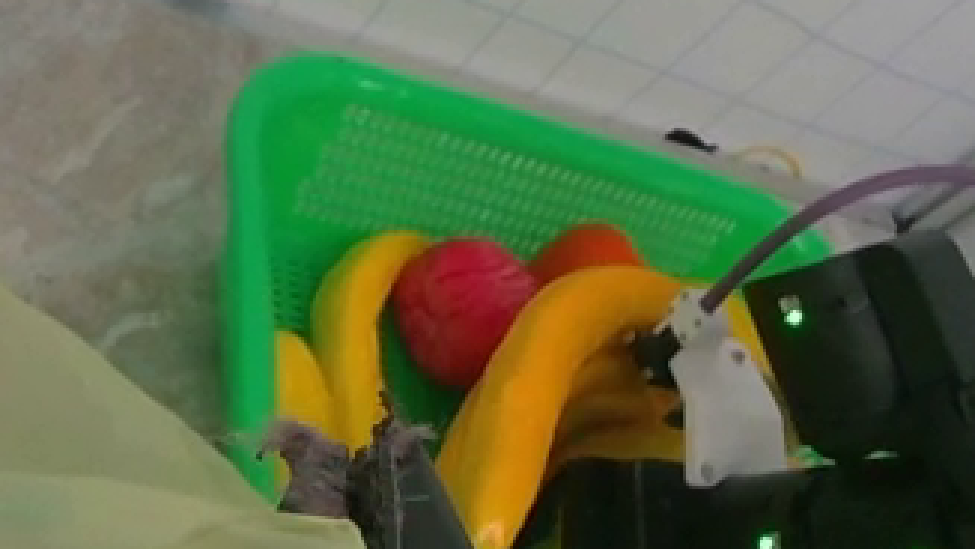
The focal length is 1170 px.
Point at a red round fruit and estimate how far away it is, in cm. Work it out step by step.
Position in the image: (460, 293)
Opposite edges: (414, 363), (493, 243)
Size in pixels = √((493 − 414)² + (363 − 243)²) = 144 px
Physical size ≈ 6.7 cm
Distance = focal length × physical size / size in pixels = 1170 × 6.7 / 144 = 54.4 cm
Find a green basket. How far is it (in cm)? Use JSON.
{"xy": [350, 150], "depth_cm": 56.3}
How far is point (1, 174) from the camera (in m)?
0.525
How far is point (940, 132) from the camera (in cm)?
89.1
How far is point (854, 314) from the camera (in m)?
0.379
